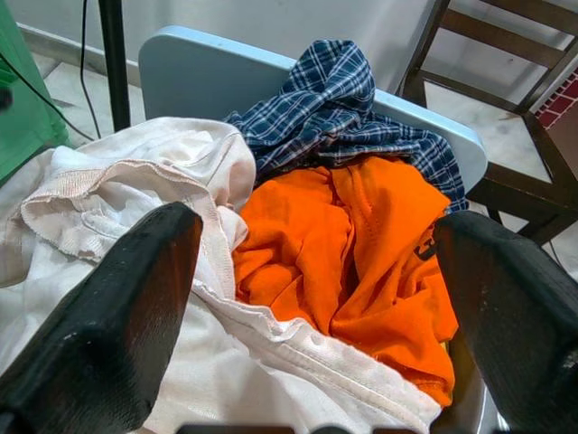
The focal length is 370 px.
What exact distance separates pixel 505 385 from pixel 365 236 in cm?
16.3

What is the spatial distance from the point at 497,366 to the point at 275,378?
0.10 meters

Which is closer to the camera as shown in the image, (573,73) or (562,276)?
(562,276)

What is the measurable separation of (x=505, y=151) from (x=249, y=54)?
678 mm

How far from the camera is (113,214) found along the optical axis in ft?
0.57

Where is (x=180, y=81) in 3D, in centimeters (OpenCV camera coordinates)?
(-11.2, -13.5, 37.0)

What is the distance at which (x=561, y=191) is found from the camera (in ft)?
2.41

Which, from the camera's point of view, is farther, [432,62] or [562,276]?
[432,62]

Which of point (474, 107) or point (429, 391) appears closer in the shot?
point (429, 391)

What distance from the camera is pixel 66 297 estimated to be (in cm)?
6.2

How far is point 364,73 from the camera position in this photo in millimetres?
296

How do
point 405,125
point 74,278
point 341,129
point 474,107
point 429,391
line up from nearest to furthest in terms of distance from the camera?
point 74,278 < point 429,391 < point 341,129 < point 405,125 < point 474,107

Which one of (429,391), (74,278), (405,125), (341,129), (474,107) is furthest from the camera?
(474,107)

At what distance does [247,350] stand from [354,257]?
98 millimetres

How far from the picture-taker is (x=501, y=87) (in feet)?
3.33

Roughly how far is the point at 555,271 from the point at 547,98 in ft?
3.81

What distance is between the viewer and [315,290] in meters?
0.19

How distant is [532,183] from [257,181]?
698 mm

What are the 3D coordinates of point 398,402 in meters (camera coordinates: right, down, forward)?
(0.053, 0.092, 0.175)

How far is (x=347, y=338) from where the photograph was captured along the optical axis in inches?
7.63

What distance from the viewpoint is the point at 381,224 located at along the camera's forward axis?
0.746 ft

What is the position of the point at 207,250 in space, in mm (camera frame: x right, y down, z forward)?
(-41, 18, 178)

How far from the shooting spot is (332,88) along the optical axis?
0.873 feet
